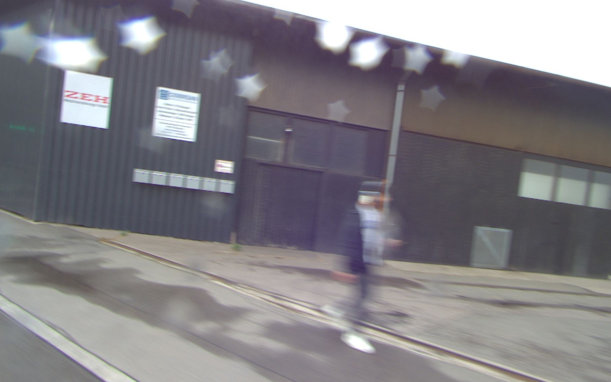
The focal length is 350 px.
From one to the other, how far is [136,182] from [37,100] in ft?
10.1

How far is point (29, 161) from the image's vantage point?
9204mm

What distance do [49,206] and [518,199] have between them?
1340 centimetres

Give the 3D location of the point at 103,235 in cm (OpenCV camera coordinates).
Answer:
(-471, 100, 846)

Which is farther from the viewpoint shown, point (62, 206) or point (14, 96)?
point (14, 96)

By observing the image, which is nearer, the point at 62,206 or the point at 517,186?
the point at 62,206

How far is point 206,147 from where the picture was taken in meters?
9.50

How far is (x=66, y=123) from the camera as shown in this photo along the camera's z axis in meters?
8.90

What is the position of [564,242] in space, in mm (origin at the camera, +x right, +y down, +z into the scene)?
(8827, 1690, 11631)

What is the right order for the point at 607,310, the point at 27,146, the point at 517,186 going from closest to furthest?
the point at 607,310, the point at 27,146, the point at 517,186

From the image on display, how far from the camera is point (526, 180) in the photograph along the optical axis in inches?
464

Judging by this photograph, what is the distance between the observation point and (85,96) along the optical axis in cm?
899

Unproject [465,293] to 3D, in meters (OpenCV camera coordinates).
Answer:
(3.68, 2.26, 7.91)

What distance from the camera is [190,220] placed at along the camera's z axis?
943cm

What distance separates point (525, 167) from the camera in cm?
1134

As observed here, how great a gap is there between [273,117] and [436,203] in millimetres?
5470

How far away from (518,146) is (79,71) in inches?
499

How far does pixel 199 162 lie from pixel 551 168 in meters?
11.2

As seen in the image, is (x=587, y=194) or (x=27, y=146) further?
(x=587, y=194)

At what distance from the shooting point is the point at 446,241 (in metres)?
10.8

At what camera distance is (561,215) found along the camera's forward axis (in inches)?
456

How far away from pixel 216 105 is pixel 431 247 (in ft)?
24.1

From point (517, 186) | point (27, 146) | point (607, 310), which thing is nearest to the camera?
point (607, 310)
